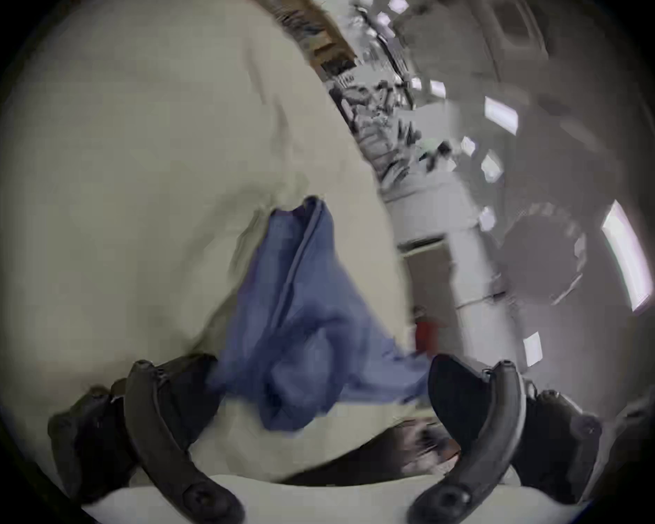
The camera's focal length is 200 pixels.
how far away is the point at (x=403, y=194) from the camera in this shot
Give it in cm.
Approximately 338.5 centimeters.
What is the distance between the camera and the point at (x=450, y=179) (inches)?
121.5 inches from the camera.
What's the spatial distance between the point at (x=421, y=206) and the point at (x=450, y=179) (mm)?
Around 915 millimeters.
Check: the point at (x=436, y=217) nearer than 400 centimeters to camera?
Yes
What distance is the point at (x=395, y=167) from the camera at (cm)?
Looks like 241.6 centimeters.
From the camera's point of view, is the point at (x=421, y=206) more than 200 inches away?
No
